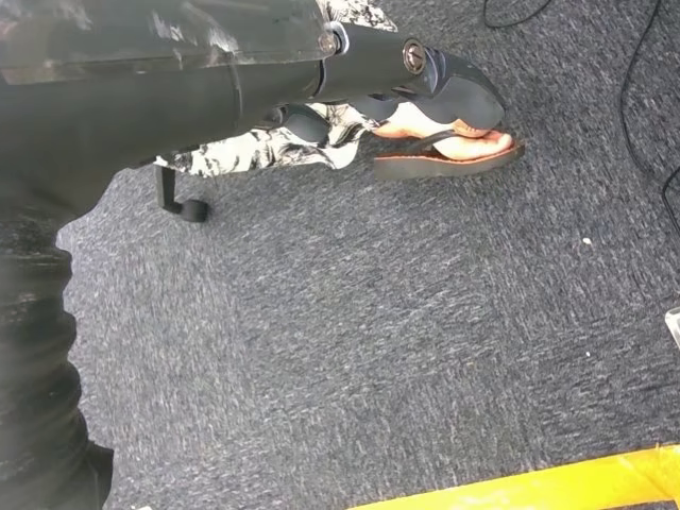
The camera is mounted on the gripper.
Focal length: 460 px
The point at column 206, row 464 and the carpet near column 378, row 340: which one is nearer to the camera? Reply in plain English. The carpet near column 378, row 340, it seems.
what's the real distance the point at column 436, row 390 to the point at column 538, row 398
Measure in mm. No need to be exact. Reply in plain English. Roughly 146 mm.
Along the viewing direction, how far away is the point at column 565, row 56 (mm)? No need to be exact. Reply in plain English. Somewhere near 622 mm.
